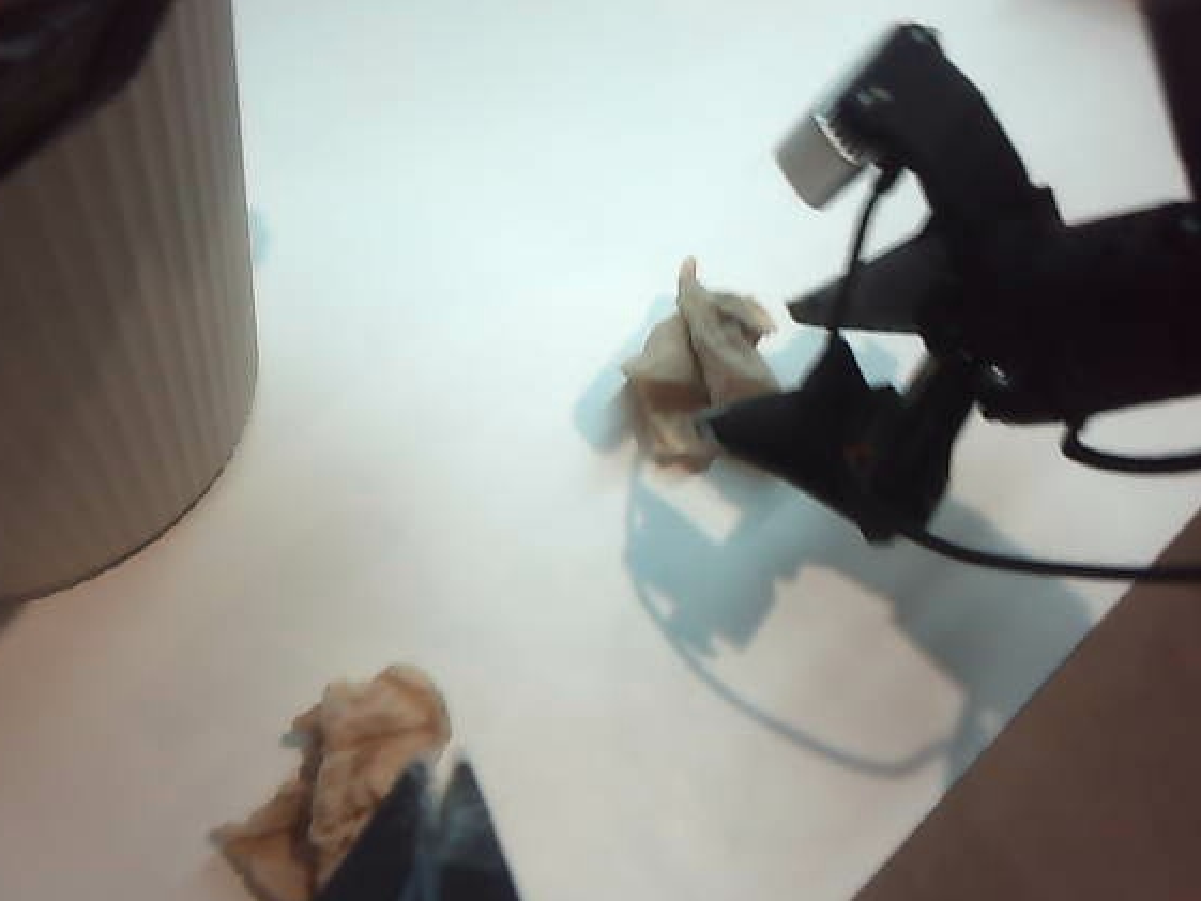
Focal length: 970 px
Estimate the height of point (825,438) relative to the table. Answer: 0.090 m.
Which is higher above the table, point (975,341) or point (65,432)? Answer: Point (975,341).
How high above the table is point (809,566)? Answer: 0.000 m.
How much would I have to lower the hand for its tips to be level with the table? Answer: 0.248 m.
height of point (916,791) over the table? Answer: 0.000 m.
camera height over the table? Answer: 0.349 m.
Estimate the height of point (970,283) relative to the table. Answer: 0.141 m.
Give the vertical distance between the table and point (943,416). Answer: 0.128 m.
